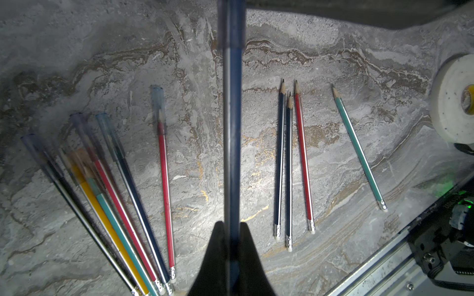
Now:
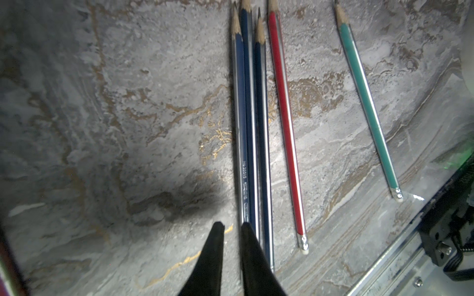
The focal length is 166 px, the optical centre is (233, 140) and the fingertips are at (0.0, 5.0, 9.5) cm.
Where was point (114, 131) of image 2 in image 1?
[218, 146]
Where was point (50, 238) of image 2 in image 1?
[185, 193]
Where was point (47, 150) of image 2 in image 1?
[192, 152]
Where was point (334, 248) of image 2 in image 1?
[334, 237]
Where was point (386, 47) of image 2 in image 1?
[368, 108]
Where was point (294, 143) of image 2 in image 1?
[306, 161]
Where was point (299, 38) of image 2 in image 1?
[311, 104]
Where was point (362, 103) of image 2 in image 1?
[352, 141]
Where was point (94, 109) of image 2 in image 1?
[212, 135]
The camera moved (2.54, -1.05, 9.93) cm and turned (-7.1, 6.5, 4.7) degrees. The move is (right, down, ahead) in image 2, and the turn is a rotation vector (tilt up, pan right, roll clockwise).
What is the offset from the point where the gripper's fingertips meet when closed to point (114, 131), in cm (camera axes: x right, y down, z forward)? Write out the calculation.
In image 1: (218, 146)
Lens distortion: small
Without the rotation = (218, 146) rotated by (7.1, -6.5, -4.7) degrees = (198, 127)
Shift in x = 198 - 114 = 84 px
Pixels from centre = 198 - 233 = -35 px
Depth = (focal length · move right - pixels from centre · move ahead) / shift = (166 · 2.54 - (-35) · 9.93) / 84 = (421.64 - (-347.55)) / 84 = 769.19 / 84 = 9.2 cm
Right of the camera = (x - centre x) · depth / focal length = (114 - 233) · 9.2 / 166 = -6.6 cm
Down from the camera = (y - centre y) · depth / focal length = (131 - 140) · 9.2 / 166 = -0.5 cm
Offset = (right, down, depth) - fingertips = (-6.6, -0.5, 9.2) - (0.0, 5.0, 9.5) = (-6.6, -5.5, -0.3) cm
Between the fingers? no
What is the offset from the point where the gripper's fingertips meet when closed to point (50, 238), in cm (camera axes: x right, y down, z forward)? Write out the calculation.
In image 1: (185, 193)
Lens distortion: small
Without the rotation = (185, 193) rotated by (7.1, -6.5, -4.7) degrees = (170, 177)
Shift in x = 170 - 50 = 120 px
Pixels from centre = 170 - 233 = -63 px
Depth = (focal length · move right - pixels from centre · move ahead) / shift = (166 · 2.54 - (-63) · 9.93) / 120 = (421.64 - (-625.59)) / 120 = 1047.23 / 120 = 8.7 cm
Right of the camera ≈ -9.6 cm
Down from the camera ≈ 4.9 cm
Offset = (right, down, depth) - fingertips = (-9.6, 4.9, 8.7) - (0.0, 5.0, 9.5) = (-9.6, -0.1, -0.8) cm
Between the fingers? no
